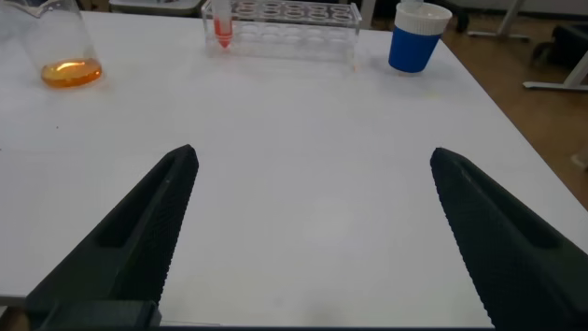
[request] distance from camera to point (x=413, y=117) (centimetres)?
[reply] approximately 40.9 cm
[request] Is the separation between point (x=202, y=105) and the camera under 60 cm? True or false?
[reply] true
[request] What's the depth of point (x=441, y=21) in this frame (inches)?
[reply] approximately 16.7 in
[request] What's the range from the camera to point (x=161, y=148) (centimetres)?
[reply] approximately 33.5 cm
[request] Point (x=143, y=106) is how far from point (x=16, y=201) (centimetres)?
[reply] approximately 17.2 cm
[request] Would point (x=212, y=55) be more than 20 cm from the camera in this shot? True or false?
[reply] true
